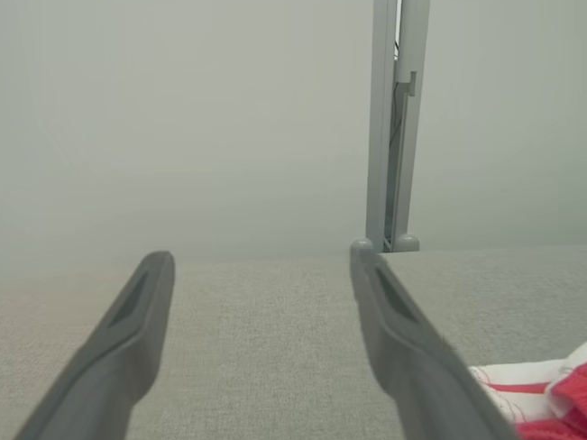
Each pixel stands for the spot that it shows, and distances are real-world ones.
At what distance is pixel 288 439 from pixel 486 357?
148 millimetres

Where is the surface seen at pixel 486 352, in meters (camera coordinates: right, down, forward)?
(0.132, 0.091, 0.305)

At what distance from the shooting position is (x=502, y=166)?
71.2 cm

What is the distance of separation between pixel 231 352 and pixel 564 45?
25.05 inches

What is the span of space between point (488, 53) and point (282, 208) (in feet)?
1.24

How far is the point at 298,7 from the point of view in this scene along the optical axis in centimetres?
60.7

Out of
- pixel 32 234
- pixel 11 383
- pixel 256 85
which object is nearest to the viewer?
pixel 11 383

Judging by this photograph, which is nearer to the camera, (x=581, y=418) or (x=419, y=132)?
(x=581, y=418)

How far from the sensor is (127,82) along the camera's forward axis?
64.2 cm

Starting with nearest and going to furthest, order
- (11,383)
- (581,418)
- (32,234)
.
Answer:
(581,418) < (11,383) < (32,234)

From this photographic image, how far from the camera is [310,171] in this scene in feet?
2.31

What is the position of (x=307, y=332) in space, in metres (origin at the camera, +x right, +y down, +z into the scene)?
(0.010, 0.085, 0.334)

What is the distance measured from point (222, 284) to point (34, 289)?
0.20 meters

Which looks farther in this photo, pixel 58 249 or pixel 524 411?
pixel 58 249

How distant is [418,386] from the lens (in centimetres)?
7.3

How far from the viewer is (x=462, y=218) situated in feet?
2.47

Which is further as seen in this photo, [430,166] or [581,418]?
[430,166]

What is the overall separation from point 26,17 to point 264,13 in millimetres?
339

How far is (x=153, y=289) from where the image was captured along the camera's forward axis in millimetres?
86

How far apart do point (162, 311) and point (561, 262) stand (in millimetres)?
437

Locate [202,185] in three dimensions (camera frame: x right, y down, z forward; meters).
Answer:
(-0.149, -0.057, 0.710)

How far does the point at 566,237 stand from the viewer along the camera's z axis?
75.8 centimetres

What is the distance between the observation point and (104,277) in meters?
0.44
